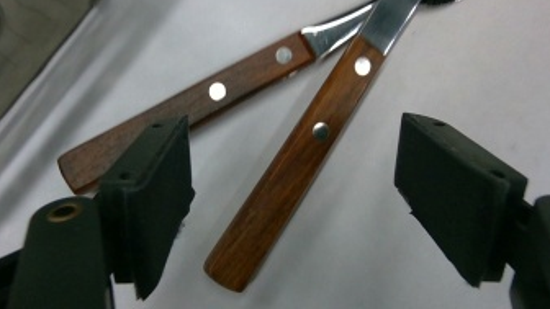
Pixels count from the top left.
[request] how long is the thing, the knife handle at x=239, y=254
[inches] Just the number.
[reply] 3.8
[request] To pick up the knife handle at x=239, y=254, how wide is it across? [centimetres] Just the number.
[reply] 1.4
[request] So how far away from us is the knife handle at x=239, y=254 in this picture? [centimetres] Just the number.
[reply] 11.7
